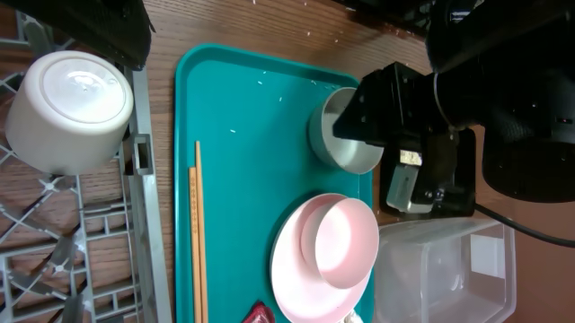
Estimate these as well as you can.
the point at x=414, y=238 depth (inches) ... 17.5
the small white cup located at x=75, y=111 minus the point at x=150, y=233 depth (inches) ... -1.4
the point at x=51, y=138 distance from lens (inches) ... 7.0
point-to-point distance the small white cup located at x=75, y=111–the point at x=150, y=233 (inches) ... 3.7
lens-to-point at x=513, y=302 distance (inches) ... 22.2
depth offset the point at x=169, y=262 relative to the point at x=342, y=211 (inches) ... -4.6
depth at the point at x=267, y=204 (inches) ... 14.8
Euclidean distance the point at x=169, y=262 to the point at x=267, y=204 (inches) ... 5.2
